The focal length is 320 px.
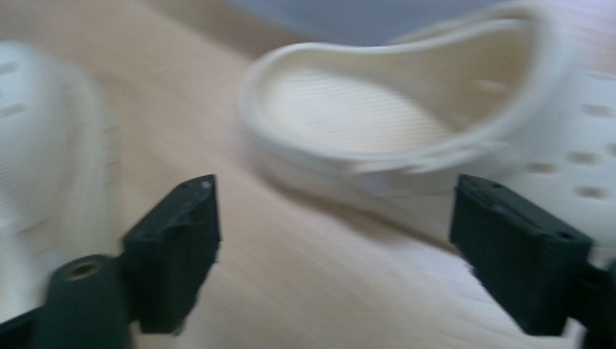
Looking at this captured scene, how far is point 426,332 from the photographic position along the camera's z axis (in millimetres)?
184

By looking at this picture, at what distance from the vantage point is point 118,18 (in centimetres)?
29.4

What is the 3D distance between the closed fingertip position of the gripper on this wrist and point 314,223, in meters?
0.102

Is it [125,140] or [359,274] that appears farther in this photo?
[125,140]

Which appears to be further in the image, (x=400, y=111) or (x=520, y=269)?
(x=400, y=111)

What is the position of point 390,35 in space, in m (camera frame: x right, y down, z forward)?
(0.066, -0.111, 0.253)

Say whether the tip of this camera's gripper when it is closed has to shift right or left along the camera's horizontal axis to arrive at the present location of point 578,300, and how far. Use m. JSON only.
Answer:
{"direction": "right", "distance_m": 0.045}

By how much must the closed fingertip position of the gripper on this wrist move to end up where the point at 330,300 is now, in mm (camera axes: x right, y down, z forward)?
(5, 71, 82)

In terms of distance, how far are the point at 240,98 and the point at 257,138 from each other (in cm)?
4.5

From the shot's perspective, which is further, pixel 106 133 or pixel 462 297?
pixel 106 133

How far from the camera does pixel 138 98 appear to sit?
0.855 ft

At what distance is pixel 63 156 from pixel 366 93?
9.54 inches

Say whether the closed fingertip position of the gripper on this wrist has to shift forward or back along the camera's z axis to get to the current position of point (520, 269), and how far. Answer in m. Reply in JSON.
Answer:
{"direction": "back", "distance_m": 0.045}

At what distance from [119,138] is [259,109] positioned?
115 millimetres

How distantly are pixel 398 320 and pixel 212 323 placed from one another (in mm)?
114

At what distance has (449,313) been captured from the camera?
0.609ft

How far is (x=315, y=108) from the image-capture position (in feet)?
0.775

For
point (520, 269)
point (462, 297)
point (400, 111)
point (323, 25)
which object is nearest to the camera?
point (520, 269)

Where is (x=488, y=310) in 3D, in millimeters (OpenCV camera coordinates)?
(106, 80, 184)

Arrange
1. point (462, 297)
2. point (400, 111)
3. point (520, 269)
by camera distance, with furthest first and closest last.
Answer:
1. point (400, 111)
2. point (462, 297)
3. point (520, 269)

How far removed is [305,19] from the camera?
0.878 feet

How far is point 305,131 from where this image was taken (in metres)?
0.230

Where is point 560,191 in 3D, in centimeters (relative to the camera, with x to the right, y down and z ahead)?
(15.1, 1.0, 18.7)

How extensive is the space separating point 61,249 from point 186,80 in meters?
0.155

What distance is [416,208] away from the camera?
0.648ft

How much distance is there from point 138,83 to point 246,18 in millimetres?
108

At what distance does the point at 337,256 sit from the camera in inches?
7.98
